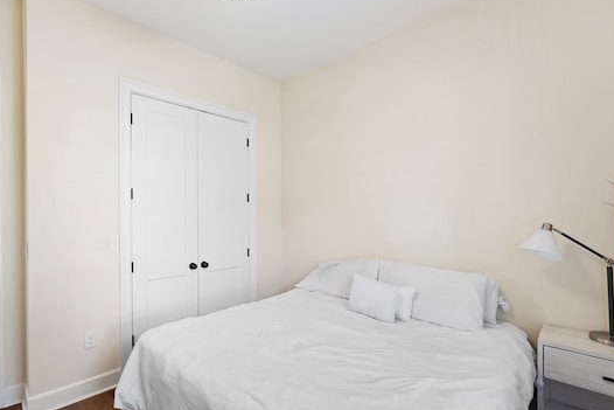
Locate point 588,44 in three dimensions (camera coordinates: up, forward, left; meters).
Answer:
(0.90, 1.85, -1.59)

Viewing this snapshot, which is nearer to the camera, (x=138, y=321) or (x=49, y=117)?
(x=49, y=117)

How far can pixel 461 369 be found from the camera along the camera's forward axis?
1.37 metres

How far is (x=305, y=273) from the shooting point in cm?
324

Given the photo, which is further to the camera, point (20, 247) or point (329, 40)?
point (329, 40)

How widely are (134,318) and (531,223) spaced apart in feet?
9.41

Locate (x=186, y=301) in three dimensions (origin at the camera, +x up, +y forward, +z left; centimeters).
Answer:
(-86, 263, 108)

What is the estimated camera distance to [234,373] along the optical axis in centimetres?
127

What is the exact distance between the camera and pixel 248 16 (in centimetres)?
236

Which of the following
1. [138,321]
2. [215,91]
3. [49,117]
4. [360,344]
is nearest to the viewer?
[360,344]

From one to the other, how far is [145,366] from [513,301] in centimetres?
225

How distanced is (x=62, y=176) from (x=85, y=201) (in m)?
0.21

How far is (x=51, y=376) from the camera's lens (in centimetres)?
191

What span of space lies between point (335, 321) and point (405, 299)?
1.65 feet

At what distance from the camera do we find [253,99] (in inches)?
128

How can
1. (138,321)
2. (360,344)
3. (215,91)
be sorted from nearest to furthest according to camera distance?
1. (360,344)
2. (138,321)
3. (215,91)

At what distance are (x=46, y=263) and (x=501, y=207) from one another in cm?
302

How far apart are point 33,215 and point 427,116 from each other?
2.84 metres

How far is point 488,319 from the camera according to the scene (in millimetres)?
1976

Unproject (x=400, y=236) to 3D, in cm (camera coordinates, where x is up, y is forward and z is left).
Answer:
(-26, 254, -76)

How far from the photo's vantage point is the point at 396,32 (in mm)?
2627

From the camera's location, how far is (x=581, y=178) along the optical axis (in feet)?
6.09

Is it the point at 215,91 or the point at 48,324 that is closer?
the point at 48,324
